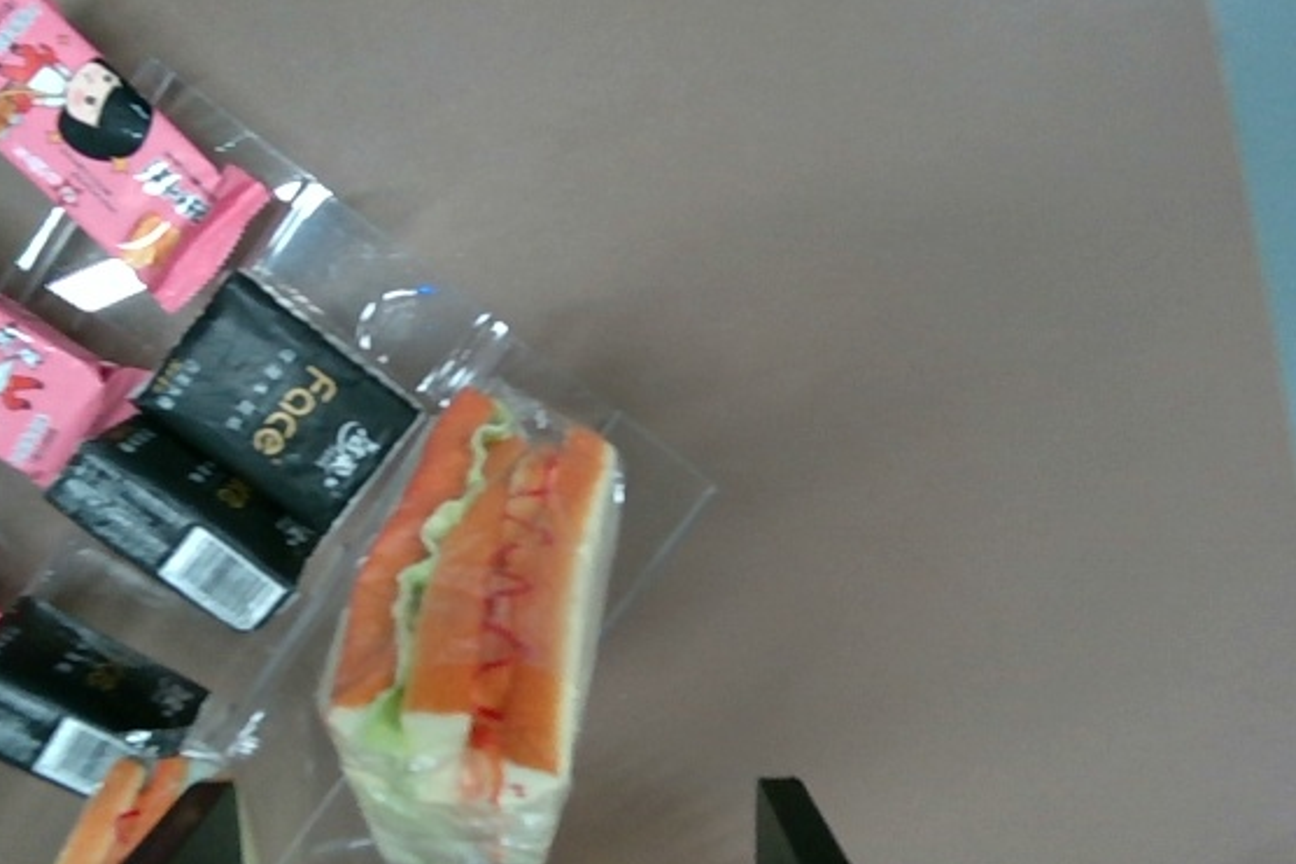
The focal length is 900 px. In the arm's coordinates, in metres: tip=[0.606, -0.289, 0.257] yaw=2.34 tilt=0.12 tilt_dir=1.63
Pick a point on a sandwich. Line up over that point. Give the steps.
Sandwich: pixel (467, 636)
Going straight down, the gripper lands at: (505, 765)
Gap right in the image ≈ -0.006 m
Gap up in the image ≈ 0.020 m
Image right, in the arm's axes = (cos(yaw), sin(yaw)) = (cos(2.34), sin(2.34)) = (-0.696, 0.718)
Image up, in the arm's axes = (-sin(yaw), cos(yaw)) = (-0.718, -0.696)
Move = gap right × image right + gap up × image up = -0.006 × (-0.696, 0.718) + 0.020 × (-0.718, -0.696) = (-0.010, -0.018) m
Goal = tip + move = (0.606, -0.289) + (-0.010, -0.018) = (0.596, -0.307) m
Length of the move = √((-0.010)² + (-0.018)²) = 0.021 m
Already lined up (within 0.02 m)? 0.021 ≥ 0.02, so no
